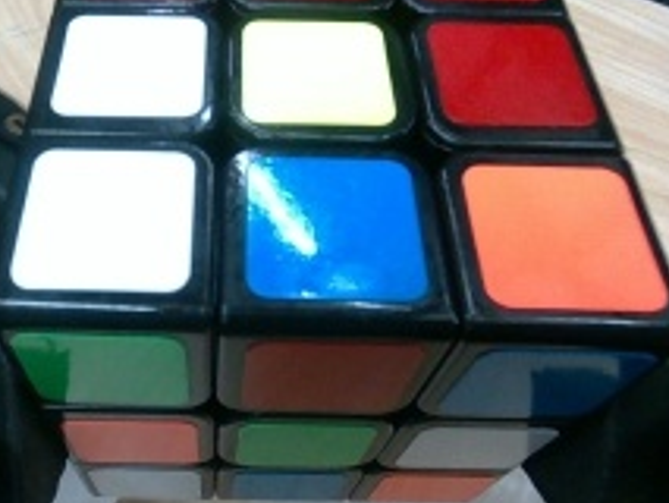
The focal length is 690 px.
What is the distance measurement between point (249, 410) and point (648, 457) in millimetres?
37

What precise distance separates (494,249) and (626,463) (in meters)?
0.03

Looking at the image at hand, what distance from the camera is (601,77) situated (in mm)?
338

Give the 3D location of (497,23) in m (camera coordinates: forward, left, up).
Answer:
(0.067, -0.015, 0.021)

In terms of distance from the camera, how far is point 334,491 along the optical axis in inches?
3.39

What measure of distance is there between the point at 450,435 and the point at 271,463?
20 mm

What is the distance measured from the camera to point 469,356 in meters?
0.05

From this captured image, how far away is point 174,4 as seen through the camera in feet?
0.21

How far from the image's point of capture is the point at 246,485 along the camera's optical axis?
0.270 ft

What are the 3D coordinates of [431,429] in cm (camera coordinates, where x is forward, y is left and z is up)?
(6.7, -0.9, -1.7)

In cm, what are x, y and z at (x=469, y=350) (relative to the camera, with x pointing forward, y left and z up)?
(5.2, -0.9, -0.7)

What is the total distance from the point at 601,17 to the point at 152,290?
0.38 m

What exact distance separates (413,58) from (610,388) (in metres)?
0.03

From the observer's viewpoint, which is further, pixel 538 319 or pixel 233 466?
pixel 233 466

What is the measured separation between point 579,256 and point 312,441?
0.101 feet

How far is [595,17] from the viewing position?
1.237 ft

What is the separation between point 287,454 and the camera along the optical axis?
2.84 inches

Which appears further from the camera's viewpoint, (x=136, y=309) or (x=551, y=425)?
(x=551, y=425)

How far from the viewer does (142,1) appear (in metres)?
0.06

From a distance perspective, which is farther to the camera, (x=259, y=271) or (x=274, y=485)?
(x=274, y=485)

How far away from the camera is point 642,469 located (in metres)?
0.07
